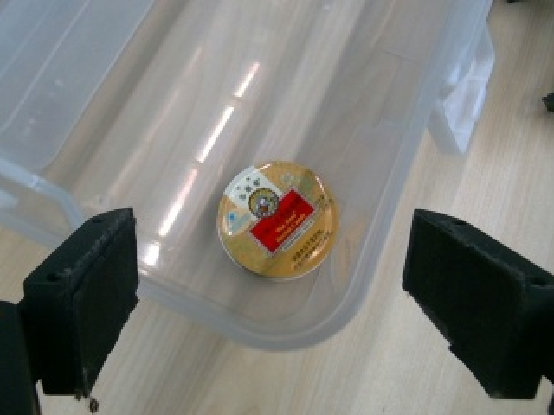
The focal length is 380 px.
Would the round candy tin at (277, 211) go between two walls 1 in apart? No.
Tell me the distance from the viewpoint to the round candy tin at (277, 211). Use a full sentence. The round candy tin at (277, 211) has a depth from the camera of 0.218 m.
